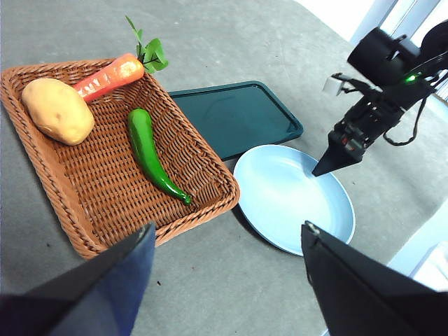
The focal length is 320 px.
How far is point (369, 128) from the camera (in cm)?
45.1
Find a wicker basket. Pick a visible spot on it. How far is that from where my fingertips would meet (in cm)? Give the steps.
Where the fingertips would meet: at (229, 232), depth ≈ 13.3 cm
Wicker basket: at (63, 203), depth ≈ 30.5 cm
Forward = object depth - fingertip depth = 30.5 - 13.3 = 17.2 cm
Right of the fingertips ≈ -15.8 cm
Down from the fingertips ≈ 0.6 cm
Straight-line distance = √(forward² + right² + down²) = √(17.2² + (-15.8)² + 0.6²) = 23.4 cm
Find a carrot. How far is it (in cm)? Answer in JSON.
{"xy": [109, 75], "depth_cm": 43.4}
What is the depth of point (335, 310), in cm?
10.2
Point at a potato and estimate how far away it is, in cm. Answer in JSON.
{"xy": [57, 109], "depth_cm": 36.8}
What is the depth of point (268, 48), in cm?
79.3
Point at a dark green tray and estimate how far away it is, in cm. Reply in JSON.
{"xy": [234, 115], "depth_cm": 57.5}
